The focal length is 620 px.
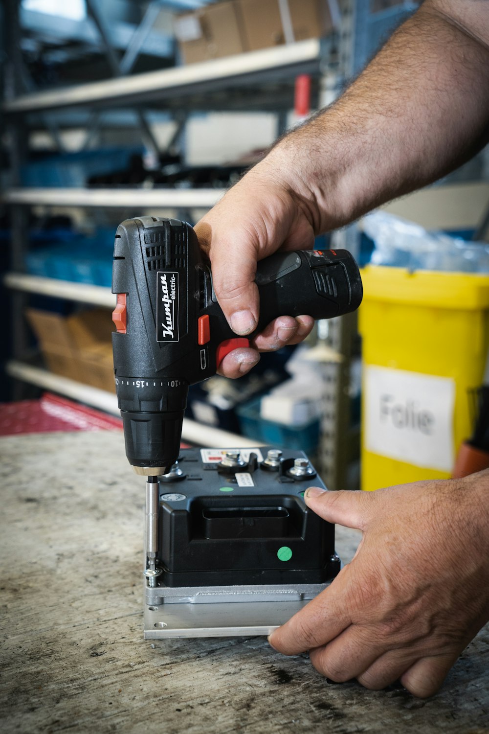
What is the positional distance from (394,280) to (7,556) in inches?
44.9

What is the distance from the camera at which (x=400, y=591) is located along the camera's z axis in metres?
0.53

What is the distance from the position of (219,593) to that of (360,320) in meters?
1.22

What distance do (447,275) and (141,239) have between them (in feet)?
3.50

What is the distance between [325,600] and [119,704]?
0.20 meters

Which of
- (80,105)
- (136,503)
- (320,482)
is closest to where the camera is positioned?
(320,482)

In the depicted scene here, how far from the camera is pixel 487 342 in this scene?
154 cm

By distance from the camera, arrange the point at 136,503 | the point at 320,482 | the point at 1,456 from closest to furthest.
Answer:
the point at 320,482, the point at 136,503, the point at 1,456

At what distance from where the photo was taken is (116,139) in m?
4.79

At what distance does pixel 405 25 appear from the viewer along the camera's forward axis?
0.93 metres

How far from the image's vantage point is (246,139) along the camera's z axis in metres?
3.55

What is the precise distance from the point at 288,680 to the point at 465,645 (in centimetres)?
17

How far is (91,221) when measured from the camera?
416cm

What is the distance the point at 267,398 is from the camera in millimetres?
1942

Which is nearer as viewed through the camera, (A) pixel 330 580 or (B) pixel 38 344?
(A) pixel 330 580

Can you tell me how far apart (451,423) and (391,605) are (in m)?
1.07

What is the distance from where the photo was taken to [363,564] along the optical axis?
0.55 m

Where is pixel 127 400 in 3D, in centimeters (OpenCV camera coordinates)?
(-12, 3, 64)

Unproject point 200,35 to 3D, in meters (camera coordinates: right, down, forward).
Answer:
(-0.16, -1.19, 2.25)

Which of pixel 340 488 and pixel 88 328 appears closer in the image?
pixel 340 488

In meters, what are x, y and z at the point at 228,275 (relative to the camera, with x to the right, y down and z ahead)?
(-0.02, -0.10, 0.71)

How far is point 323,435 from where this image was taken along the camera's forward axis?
190 centimetres

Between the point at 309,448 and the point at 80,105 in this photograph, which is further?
the point at 80,105
